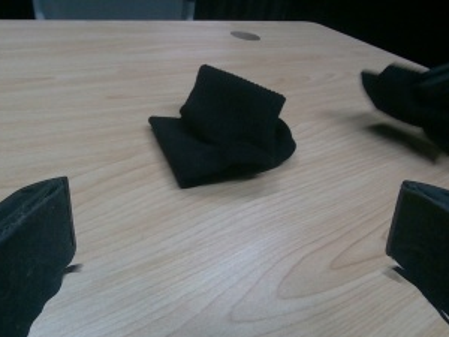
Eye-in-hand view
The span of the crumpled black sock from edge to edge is 9.7 cm.
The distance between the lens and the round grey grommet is 52.9 cm.
